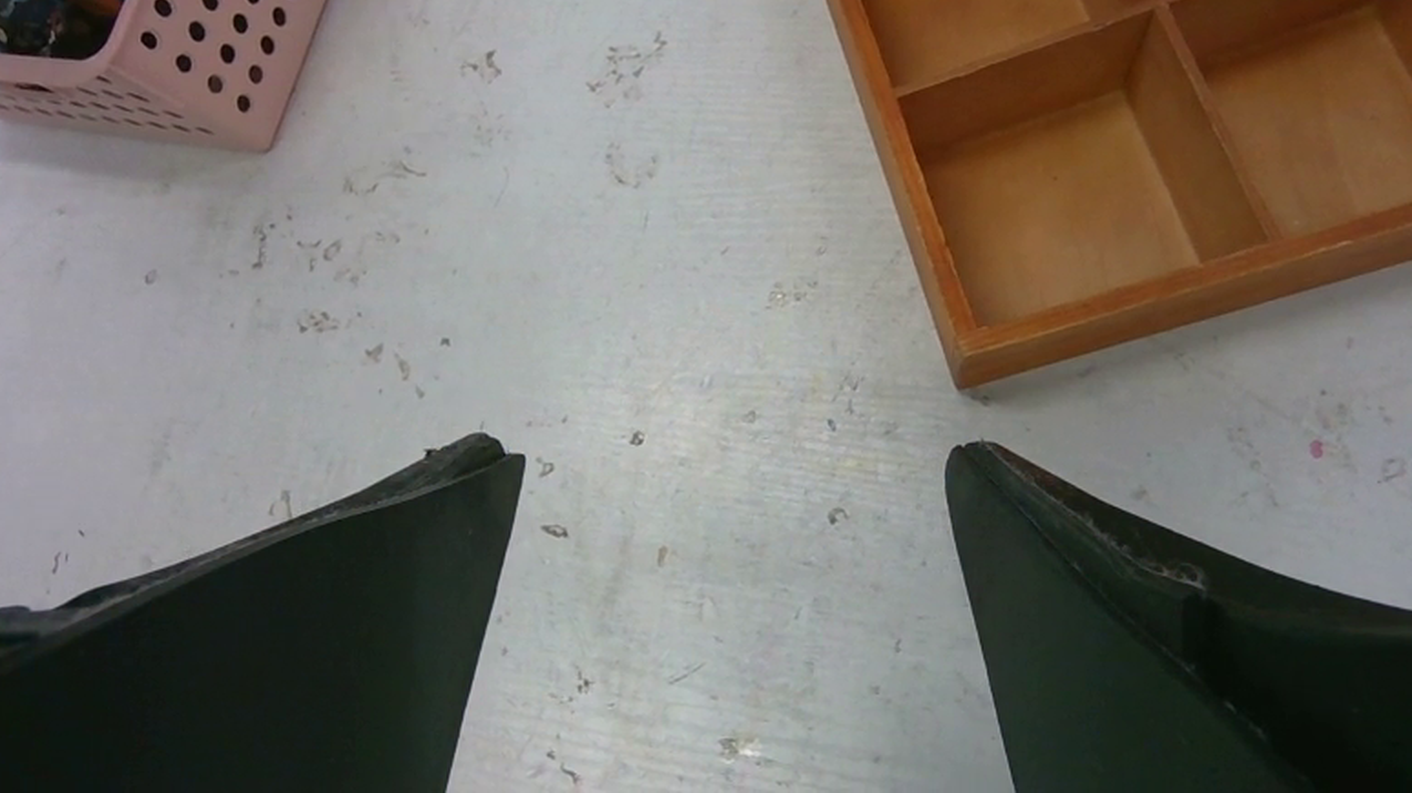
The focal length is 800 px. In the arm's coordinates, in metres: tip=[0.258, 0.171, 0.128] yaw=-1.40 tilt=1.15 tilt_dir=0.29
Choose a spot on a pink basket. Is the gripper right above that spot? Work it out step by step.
Pink basket: pixel (188, 81)
Spot straight below the gripper: (826, 502)
Gap right in the picture: about -0.251 m
Gap up in the picture: about 0.170 m
Picture right, in the arm's axes = (cos(yaw), sin(yaw)) = (cos(-1.40), sin(-1.40)) = (0.170, -0.985)
Picture up, in the arm's axes = (-sin(yaw), cos(yaw)) = (0.985, 0.170)
Move = gap right * picture right + gap up * picture up = -0.251 * (0.170, -0.985) + 0.170 * (0.985, 0.170) = (0.125, 0.276) m
New position = tip + move = (0.258, 0.171) + (0.125, 0.276) = (0.383, 0.447) m
Length of the move = sqrt(0.125^2 + 0.276^2) = 0.303 m
Lined up (within 0.02 m)? 0.303 >= 0.02, so no
